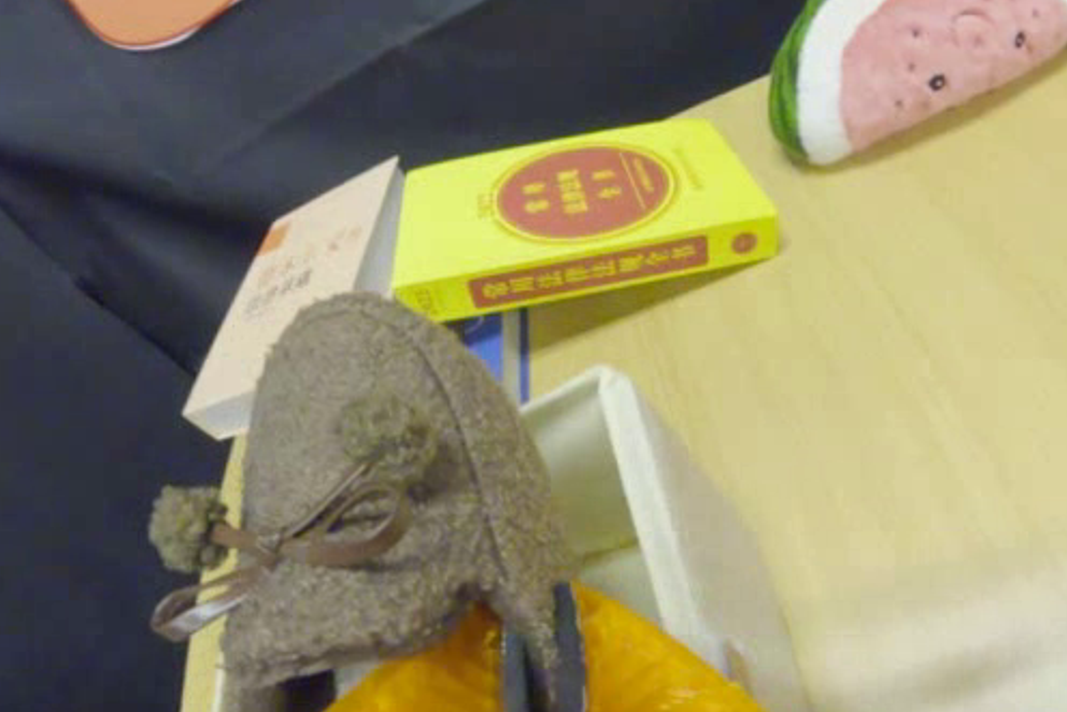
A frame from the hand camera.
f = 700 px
In the camera image, which way should you not move to go from the yellow book near [622, 205] toward the watermelon-slice plush near [947, 11], right or left?
Answer: left
Suppose the yellow book near [622, 205] leans over sideways onto the watermelon-slice plush near [947, 11]. Which side of the yellow book near [622, 205] should be propped, left or right, camera's view?
Answer: right
In OpenGL-style texture coordinates with v = 0 at the bottom of the image, which has the smaller v, the yellow book near [622, 205] or the watermelon-slice plush near [947, 11]?
Answer: the yellow book
